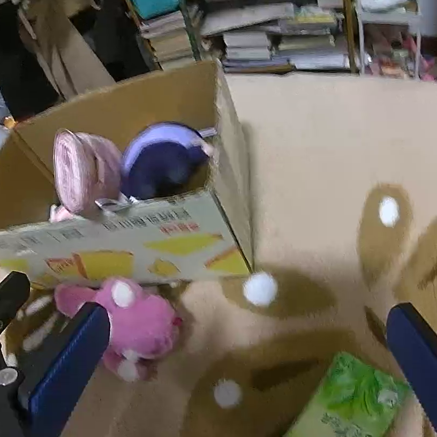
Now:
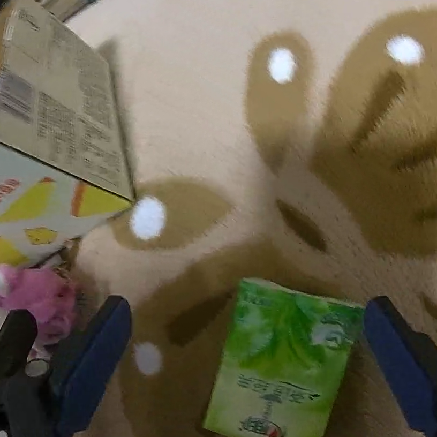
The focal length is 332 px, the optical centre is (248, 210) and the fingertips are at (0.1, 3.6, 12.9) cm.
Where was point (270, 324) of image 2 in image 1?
[355, 383]
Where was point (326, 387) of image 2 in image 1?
[377, 431]
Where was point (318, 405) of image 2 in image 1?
out of view
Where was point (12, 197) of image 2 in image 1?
[179, 234]
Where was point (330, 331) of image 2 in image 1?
[390, 395]
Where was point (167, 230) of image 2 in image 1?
[275, 302]
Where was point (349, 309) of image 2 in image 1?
[404, 384]
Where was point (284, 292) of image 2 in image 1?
[367, 365]
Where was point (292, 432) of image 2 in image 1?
out of view
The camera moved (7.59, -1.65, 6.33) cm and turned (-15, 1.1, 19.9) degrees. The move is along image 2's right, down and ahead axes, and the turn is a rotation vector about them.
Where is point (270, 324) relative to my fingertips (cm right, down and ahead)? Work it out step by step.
Match in image 1: (355, 383)
Lens distortion: too large to triangulate
Estimated depth ≈ 12.9 cm
Right of the camera ≈ 0.9 cm
Down from the camera ≈ 4.6 cm
From the fingertips = (right, down, depth) − fingertips = (0.9, 4.6, 12.9) − (0.1, 3.6, 12.9) = (0.8, 1.0, 0.0) cm
Between the fingers? yes
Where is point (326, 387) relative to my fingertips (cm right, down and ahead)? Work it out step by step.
Match in image 1: (377, 431)
Lens distortion: too large to triangulate
Estimated depth ≈ 11.8 cm
Right of the camera ≈ 3.2 cm
Down from the camera ≈ 7.2 cm
From the fingertips = (right, down, depth) − fingertips = (3.2, 7.2, 11.8) − (0.1, 3.6, 12.9) = (3.1, 3.6, -1.1) cm
Between the fingers? no
